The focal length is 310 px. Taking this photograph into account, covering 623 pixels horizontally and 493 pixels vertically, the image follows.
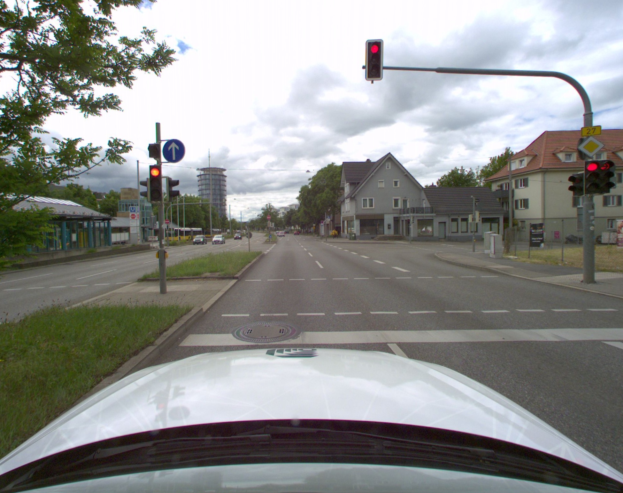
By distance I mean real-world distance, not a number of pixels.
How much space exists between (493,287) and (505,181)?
156 feet

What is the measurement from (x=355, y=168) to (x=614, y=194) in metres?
32.8

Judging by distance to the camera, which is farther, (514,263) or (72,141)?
(514,263)

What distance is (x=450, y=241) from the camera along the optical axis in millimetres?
40010

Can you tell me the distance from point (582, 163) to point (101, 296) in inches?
2107

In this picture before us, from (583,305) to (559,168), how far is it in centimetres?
4390

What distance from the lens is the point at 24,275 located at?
44.0 ft

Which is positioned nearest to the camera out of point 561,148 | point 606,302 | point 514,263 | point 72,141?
point 72,141

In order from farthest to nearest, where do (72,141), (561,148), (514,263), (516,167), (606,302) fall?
(516,167), (561,148), (514,263), (606,302), (72,141)

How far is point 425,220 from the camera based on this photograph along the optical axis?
1739 inches

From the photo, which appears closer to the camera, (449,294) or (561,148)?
(449,294)

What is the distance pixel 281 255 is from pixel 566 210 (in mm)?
41307

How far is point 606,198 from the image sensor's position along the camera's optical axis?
42.3 meters

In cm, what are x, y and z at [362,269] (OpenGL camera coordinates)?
(191, -88, -1230)

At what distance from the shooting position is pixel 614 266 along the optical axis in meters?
10.8

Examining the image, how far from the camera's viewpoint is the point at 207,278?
31.8ft

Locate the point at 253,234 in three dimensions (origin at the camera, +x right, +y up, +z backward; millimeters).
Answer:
(-3867, 790, -19843)

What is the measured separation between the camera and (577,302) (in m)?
7.03

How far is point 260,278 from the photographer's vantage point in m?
10.2

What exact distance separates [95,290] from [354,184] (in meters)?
42.3

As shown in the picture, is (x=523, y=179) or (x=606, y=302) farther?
(x=523, y=179)

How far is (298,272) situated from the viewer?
11.5 meters

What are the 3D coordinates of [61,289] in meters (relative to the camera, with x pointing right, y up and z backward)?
(-7.52, -1.26, -8.78)
